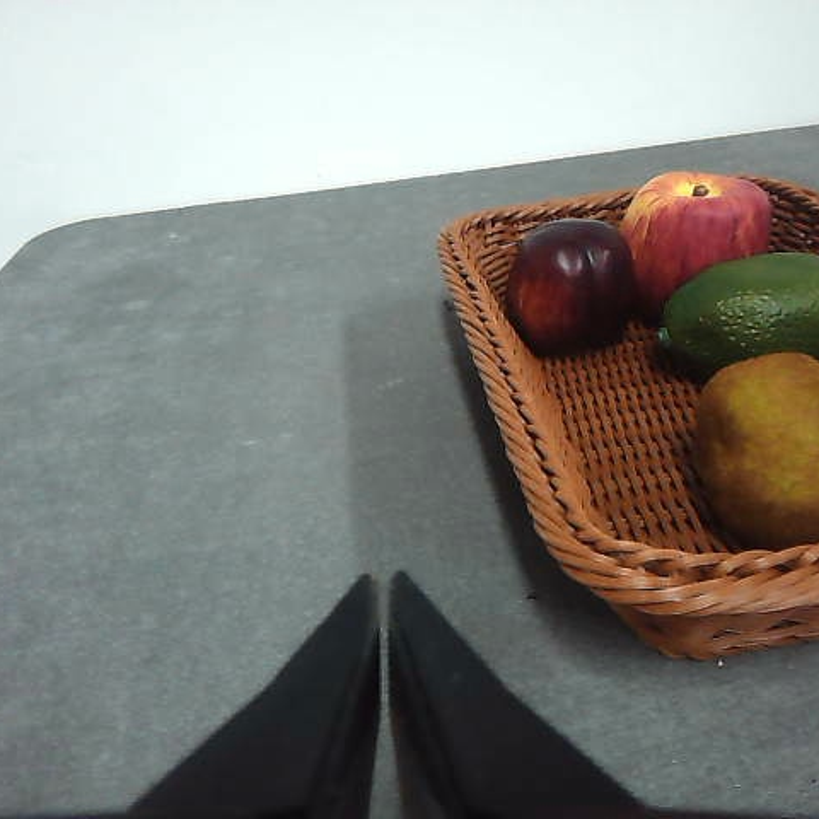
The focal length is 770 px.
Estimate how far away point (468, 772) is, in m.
0.07
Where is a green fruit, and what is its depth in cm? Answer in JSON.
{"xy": [768, 302], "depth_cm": 31.9}
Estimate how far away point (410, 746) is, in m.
0.10
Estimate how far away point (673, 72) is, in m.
0.68
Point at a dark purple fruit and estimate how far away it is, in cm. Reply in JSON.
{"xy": [570, 277], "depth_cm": 35.5}
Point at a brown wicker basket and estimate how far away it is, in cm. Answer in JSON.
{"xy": [598, 422], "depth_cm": 33.6}
